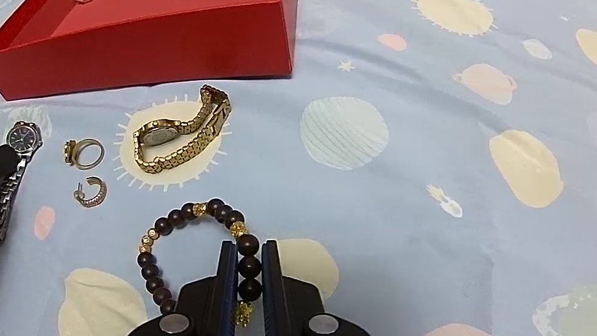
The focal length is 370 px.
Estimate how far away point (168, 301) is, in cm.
14.2
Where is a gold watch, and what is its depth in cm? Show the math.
Location: (216, 107)
Endpoints: (137, 162), (229, 101)
Apparent size = √((229 - 137)² + (162 - 101)²) = 110 px
Real size ≈ 6.1 cm
Depth = focal length × real size / apparent size = 370 × 6.1 / 110 = 20.5 cm
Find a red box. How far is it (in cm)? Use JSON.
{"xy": [185, 22], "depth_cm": 19.1}
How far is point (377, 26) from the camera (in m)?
0.24
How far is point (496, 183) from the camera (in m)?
0.15
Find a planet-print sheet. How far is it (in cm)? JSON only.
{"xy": [492, 156], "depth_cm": 16.2}
